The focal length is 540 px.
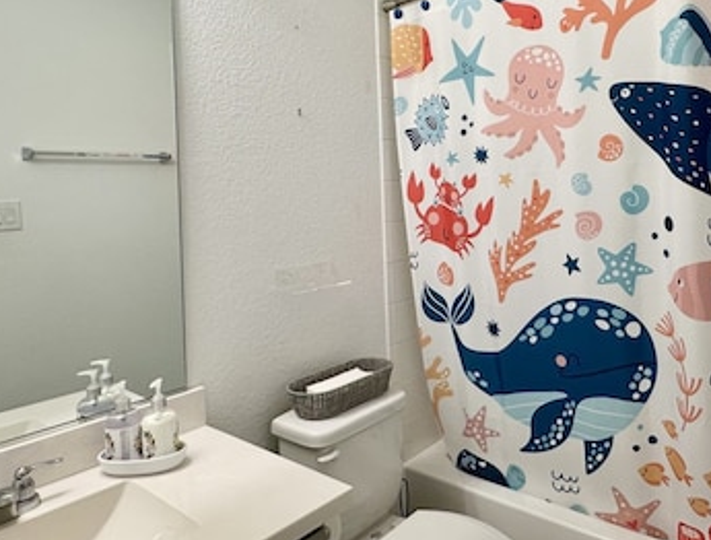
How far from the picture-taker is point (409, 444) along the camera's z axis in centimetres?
198

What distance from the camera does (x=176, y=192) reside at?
4.55 ft

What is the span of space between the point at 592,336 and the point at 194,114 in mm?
1235

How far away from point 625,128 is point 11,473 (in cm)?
156

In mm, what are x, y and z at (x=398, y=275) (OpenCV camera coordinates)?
(170, 6, 1932)

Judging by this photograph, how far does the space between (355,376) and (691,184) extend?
42.1 inches

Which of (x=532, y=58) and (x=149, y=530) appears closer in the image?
(x=149, y=530)

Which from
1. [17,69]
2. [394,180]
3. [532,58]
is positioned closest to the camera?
[17,69]

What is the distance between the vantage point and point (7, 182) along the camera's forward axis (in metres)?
1.18

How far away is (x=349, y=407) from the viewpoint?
1.59 meters

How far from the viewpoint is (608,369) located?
57.8 inches

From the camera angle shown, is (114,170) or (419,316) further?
(419,316)

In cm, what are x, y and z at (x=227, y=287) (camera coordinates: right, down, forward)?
(-32, 3, 151)

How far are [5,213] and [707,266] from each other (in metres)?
1.57

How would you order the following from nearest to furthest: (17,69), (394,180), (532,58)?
(17,69) < (532,58) < (394,180)

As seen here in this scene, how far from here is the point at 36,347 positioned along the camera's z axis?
125 centimetres

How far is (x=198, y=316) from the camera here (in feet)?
4.81

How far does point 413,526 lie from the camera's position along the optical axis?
151cm

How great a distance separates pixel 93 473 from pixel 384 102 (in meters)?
1.32

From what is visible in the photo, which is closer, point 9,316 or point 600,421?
point 9,316

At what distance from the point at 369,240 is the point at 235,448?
0.80 meters

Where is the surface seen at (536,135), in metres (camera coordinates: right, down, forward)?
(0.54, -0.40, 1.49)

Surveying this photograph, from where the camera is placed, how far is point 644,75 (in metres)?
1.26
